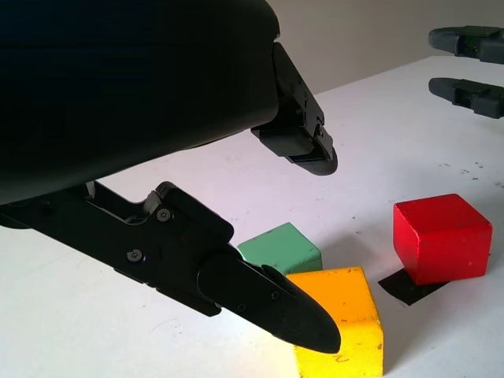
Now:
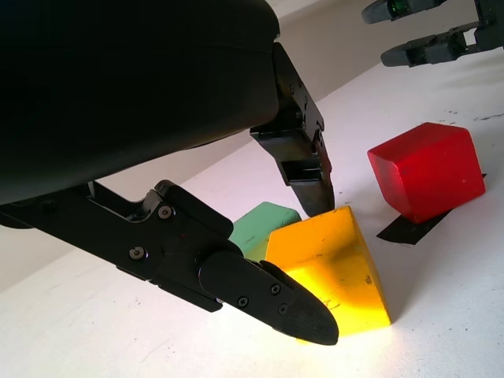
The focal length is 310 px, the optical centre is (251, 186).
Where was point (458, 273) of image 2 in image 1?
[440, 347]
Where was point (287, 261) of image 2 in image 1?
hidden
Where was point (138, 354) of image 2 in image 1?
[146, 324]
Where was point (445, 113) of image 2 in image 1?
[471, 163]
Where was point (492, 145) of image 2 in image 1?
out of view
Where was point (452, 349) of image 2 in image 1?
out of view
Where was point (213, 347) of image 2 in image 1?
[217, 342]
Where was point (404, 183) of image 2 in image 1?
[420, 253]
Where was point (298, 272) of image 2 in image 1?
hidden
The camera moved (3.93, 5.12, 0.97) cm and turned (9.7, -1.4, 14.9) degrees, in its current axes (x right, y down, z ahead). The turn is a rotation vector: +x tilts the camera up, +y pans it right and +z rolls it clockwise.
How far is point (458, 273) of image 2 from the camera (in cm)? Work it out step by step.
In image 1: (440, 347)
Lens distortion: small
Without the rotation = (440, 347) rotated by (-9.7, 1.4, -14.9) degrees = (516, 359)
Parallax in y = 359 - 273 = 86 px
Pixels from centre = 359 - 186 = 173 px
Depth = (focal length * move down - pixels from centre * move ahead) / parallax = (310 * 5.12 - 173 * 0.97) / 86 = (1587.2 - 167.81) / 86 = 1419.39 / 86 = 16.5 cm
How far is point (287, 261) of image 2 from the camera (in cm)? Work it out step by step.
In image 1: hidden, so can't triangulate
Depth: about 14.5 cm
